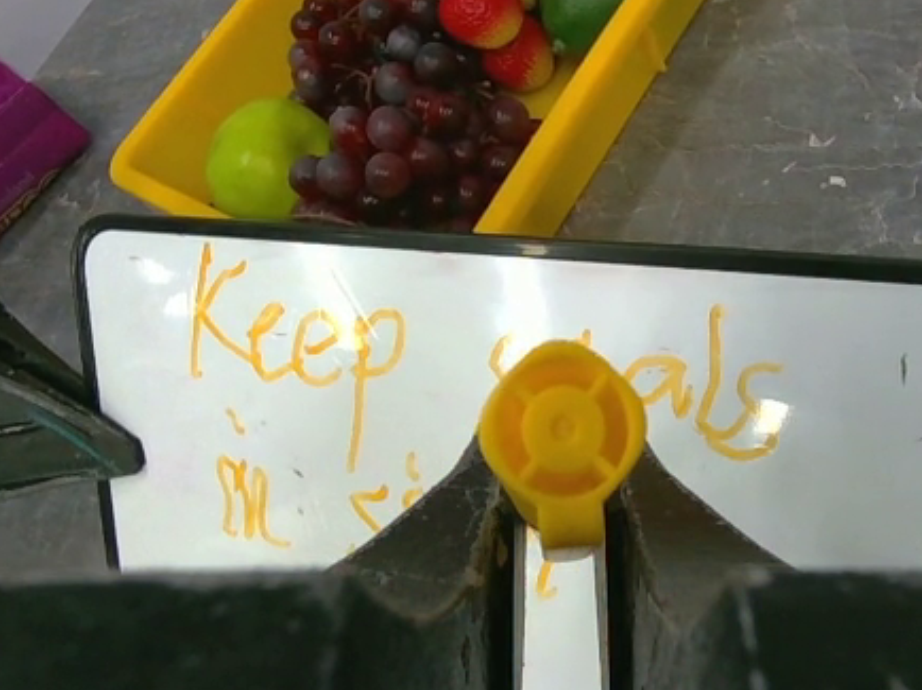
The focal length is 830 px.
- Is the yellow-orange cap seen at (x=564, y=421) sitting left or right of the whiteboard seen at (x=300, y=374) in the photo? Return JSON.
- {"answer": "right"}
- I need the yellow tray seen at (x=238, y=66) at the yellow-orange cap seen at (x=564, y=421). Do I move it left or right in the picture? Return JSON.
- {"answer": "right"}
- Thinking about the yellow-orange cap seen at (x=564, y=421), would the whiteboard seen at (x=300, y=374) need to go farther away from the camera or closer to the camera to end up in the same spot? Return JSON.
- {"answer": "closer"}
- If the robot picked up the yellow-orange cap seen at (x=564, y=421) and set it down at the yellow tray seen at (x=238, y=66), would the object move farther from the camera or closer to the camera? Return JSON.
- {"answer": "farther"}
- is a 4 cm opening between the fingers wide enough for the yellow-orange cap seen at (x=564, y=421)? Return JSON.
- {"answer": true}
